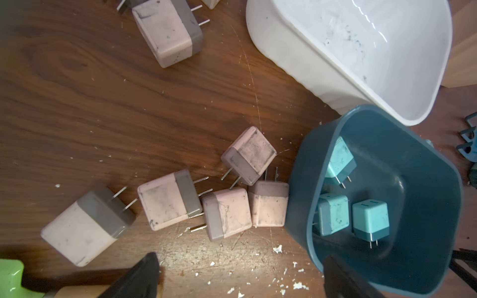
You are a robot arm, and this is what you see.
Would lifting the dark teal plastic tub at x=403, y=174 straight up in the picture leave it on the left side of the image?
(A) no
(B) yes
(A)
If this photo were printed mirror-reversed across a two-page spread, which page would the dark teal plastic tub at x=403, y=174 be on, right or left?
(A) left
(B) right
(A)
Which way should the camera pan to push the white tub at x=363, y=51 out of the frame as quickly as possible: right or left?
(A) left
(B) right
(A)
Turning the camera which way, left or right, would succeed in moving the white tub at x=363, y=51 toward the centre of the frame?
(A) right
(B) left
(A)
